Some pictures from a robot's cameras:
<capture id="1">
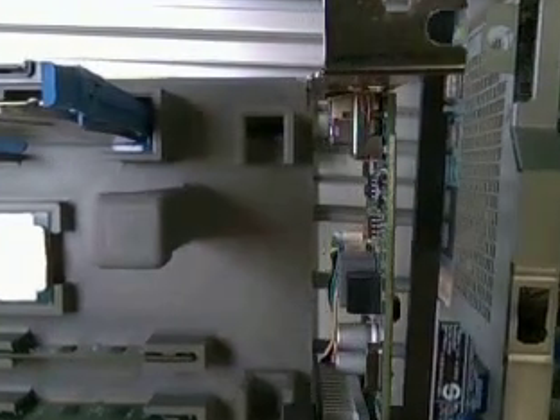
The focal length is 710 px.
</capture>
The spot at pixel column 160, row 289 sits 41.6 cm from the camera.
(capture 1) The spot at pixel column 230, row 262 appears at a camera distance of 41.3 cm.
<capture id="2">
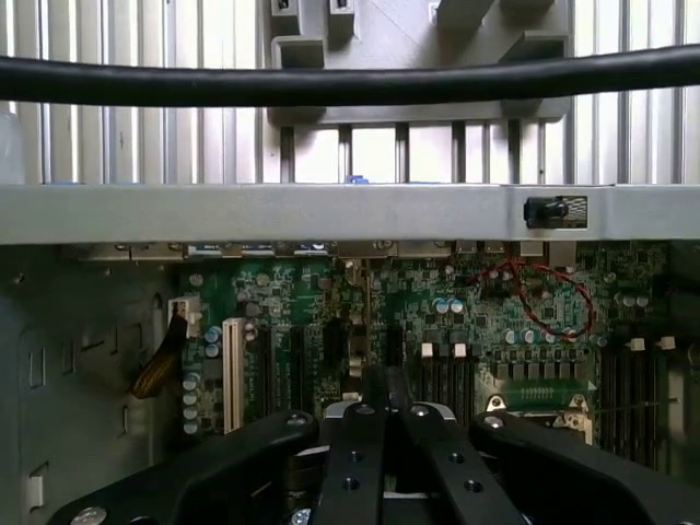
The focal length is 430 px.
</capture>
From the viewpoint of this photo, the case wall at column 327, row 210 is 12.4 cm away.
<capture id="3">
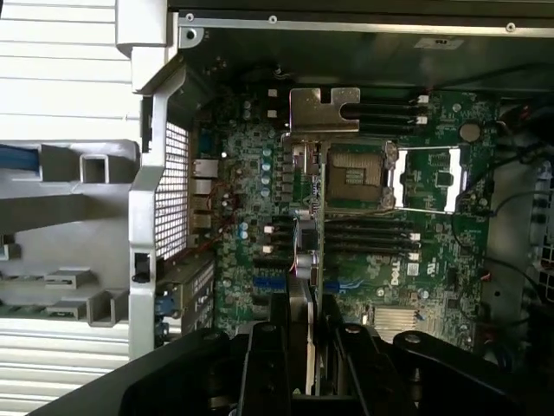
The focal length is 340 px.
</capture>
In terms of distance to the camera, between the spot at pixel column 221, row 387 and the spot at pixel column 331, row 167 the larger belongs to the spot at pixel column 331, row 167.
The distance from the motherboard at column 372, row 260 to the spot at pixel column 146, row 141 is 24.9 cm.
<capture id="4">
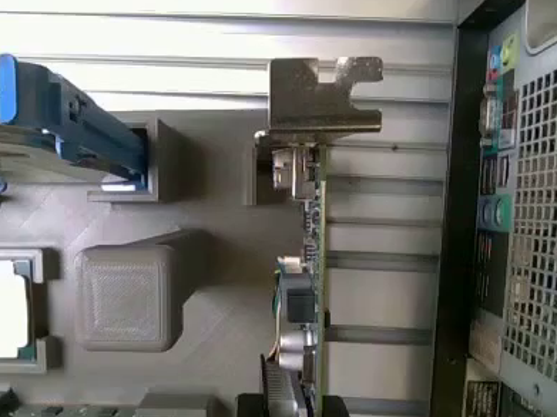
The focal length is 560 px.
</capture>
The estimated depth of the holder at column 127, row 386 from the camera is 28.9 cm.
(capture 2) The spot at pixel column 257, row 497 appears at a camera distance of 9.8 cm.
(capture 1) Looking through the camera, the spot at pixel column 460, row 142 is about 35.2 cm away.
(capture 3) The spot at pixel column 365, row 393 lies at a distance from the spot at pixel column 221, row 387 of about 4.5 cm.
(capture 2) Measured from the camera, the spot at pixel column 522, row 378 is 28.0 cm away.
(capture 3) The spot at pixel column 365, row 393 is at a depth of 7.3 cm.
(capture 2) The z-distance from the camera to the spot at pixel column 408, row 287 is 27.9 cm.
